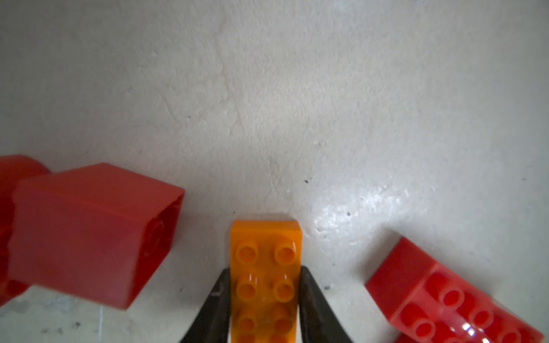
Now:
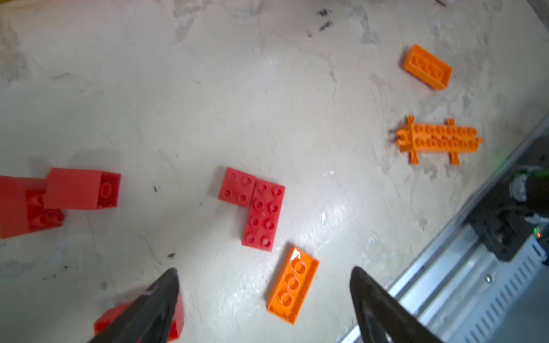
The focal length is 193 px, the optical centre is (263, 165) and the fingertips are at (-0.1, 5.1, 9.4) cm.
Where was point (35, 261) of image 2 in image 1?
[27, 300]
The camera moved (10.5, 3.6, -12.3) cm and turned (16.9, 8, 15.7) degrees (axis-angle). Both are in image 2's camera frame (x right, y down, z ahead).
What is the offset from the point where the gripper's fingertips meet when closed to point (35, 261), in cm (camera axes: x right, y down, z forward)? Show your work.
Same point in image 1: (27, 300)
Lens distortion: small
Without the rotation = (27, 300) rotated by (-16.9, -8, -15.7) degrees = (-112, 606)
Shift in y = 606 - 261 = 345 px
Pixels from centre = 606 - 165 = 441 px
Depth = (focal length × move down - pixels from centre × move ahead) / shift = (193 × 3.6 - 441 × (-12.3)) / 345 = (694.8 - (-5424.3)) / 345 = 6119.1 / 345 = 17.7 cm
Right of the camera ≈ -21.1 cm
Down from the camera ≈ 8.4 cm
Offset = (right, down, depth) - fingertips = (-21.1, 8.4, 17.7) - (-0.1, 5.1, 9.4) = (-21.0, 3.3, 8.3) cm
If I closed now, would that point be between the fingertips? no
